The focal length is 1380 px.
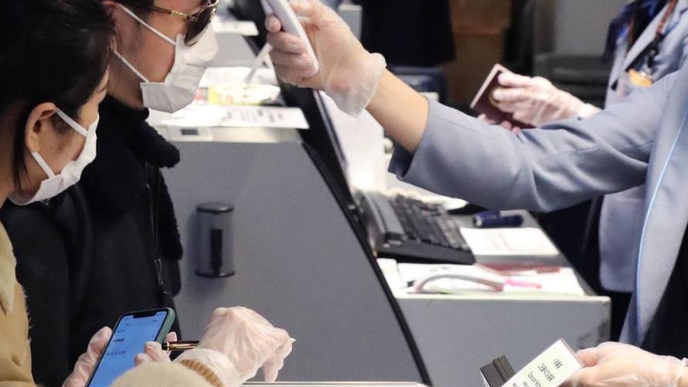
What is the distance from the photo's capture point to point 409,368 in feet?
9.15

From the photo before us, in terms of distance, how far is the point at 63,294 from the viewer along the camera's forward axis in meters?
1.78

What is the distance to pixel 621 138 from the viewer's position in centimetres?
241

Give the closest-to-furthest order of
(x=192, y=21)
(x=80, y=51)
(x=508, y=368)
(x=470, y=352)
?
(x=80, y=51) → (x=508, y=368) → (x=192, y=21) → (x=470, y=352)

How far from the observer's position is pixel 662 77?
3144mm

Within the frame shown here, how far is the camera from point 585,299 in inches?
124

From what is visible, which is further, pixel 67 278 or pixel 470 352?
pixel 470 352

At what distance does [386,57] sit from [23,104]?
17.1 ft

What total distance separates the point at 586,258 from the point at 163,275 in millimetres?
1735

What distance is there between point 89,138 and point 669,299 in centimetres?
100

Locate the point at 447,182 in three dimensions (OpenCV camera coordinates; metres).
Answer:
(0.17, -0.02, 2.31)

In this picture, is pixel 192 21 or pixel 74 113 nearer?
pixel 74 113

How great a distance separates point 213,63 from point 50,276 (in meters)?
1.95

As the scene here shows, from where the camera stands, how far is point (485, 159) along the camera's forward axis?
232 centimetres

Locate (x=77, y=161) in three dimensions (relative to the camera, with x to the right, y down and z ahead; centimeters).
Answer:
(-31, -4, 160)

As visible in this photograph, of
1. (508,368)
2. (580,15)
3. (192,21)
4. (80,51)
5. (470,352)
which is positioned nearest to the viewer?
(80,51)

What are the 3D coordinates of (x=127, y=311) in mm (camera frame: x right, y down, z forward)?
(-305, 166, 1953)

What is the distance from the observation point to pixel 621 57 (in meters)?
3.49

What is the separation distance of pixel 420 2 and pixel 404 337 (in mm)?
4013

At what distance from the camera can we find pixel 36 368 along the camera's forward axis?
5.70 feet

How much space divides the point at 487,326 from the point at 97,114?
1.72 meters

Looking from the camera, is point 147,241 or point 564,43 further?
point 564,43

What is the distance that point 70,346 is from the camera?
1.92 m
